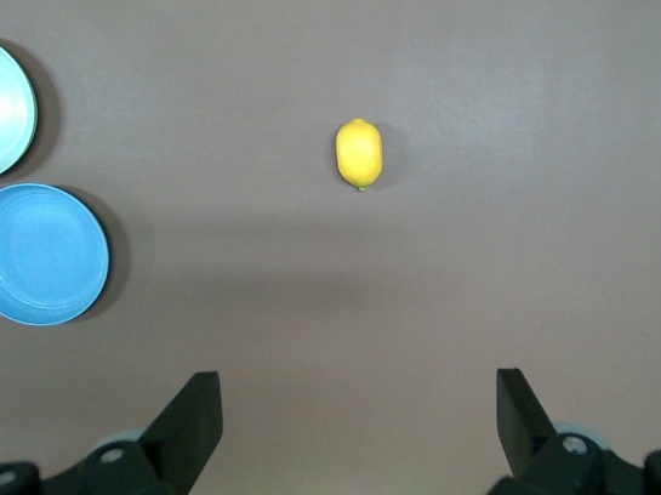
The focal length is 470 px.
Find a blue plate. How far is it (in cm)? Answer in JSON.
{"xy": [55, 257], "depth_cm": 65.7}
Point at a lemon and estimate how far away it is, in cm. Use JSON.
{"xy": [359, 143], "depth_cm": 57.7}
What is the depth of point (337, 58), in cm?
62.0
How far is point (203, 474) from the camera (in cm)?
69.5
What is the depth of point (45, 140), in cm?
64.3
